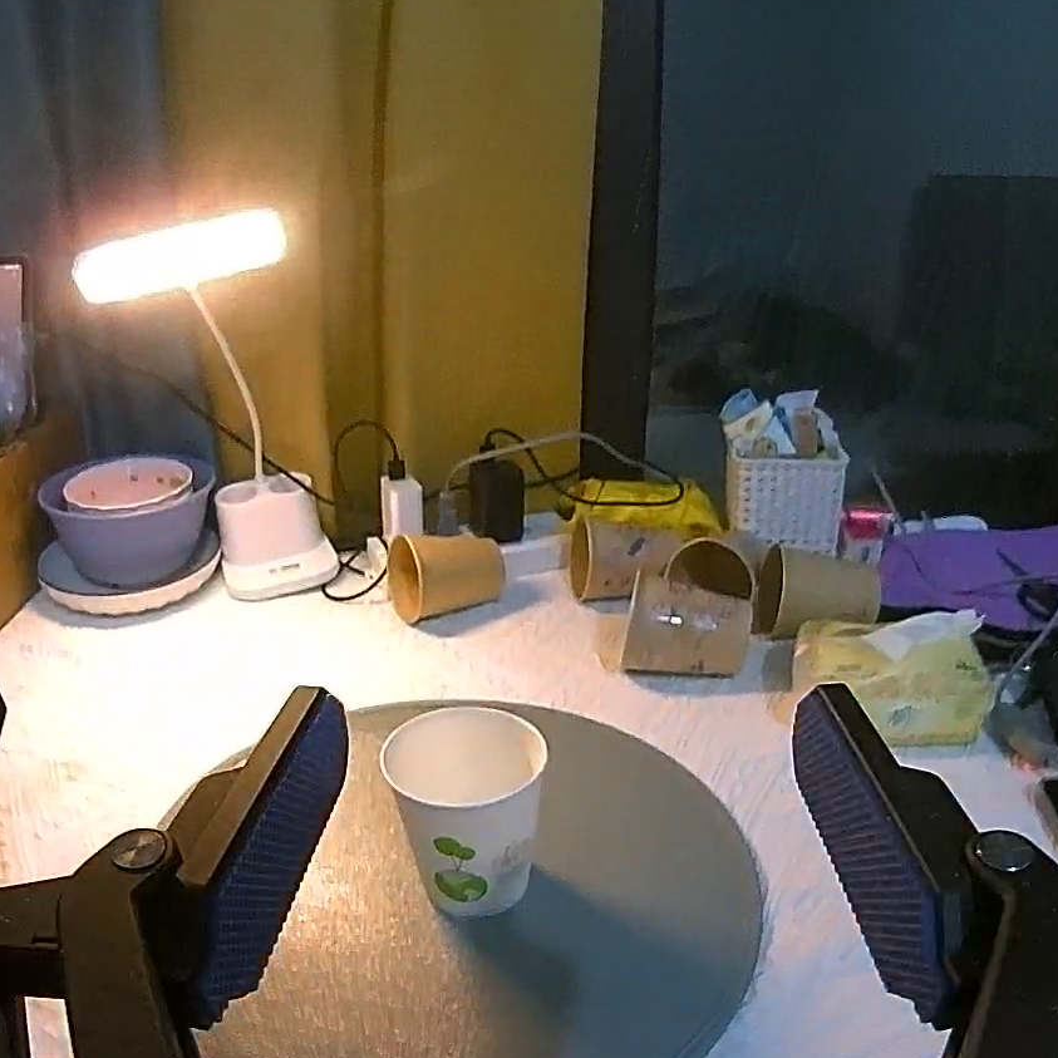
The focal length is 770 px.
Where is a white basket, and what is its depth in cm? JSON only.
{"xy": [778, 497], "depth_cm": 63.9}
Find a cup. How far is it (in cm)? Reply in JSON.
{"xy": [464, 768], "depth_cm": 34.9}
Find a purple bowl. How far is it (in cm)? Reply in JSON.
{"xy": [137, 547], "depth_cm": 55.9}
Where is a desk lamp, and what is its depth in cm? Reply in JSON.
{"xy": [276, 547], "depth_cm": 65.1}
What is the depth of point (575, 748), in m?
0.450
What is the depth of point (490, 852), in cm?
30.2
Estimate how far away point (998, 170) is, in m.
0.811
